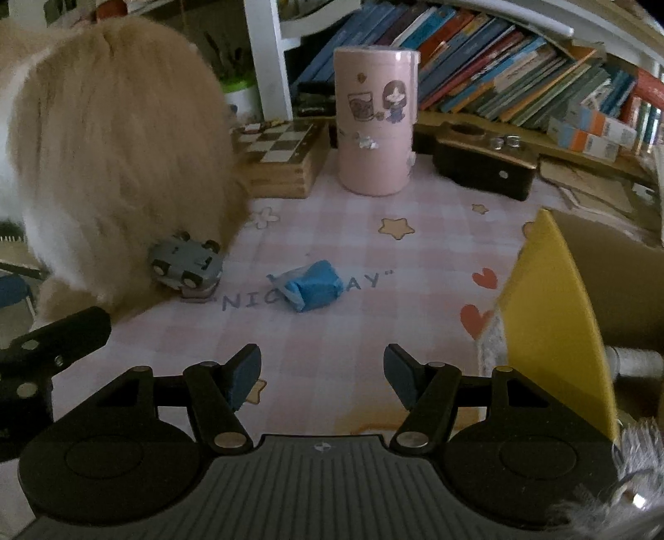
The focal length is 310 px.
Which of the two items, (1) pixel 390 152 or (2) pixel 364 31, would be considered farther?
(2) pixel 364 31

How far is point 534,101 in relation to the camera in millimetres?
364

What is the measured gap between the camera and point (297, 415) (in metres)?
0.180

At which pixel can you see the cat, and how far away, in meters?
[112,146], 0.172 meters

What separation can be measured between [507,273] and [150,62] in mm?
351

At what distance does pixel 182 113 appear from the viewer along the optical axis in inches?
8.15

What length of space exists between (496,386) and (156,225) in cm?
24.1

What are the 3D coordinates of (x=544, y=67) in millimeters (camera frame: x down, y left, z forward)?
(-335, -359, 313)

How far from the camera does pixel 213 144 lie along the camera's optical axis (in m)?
0.248

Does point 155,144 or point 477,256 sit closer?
point 155,144

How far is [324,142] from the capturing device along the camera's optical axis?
1.284ft

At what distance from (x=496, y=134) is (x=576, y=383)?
36.8 cm

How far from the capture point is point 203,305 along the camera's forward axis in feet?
0.808

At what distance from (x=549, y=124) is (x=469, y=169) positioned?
0.839 ft

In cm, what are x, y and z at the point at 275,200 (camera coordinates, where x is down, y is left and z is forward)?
(-8.6, 5.0, 34.2)

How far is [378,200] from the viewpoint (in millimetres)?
328

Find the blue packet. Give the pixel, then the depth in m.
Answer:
(312, 287), 0.223 m

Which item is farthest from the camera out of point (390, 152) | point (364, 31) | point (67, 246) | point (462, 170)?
point (364, 31)

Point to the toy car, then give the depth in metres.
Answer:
(186, 266), 0.225 metres

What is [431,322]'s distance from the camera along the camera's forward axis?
8.58 inches
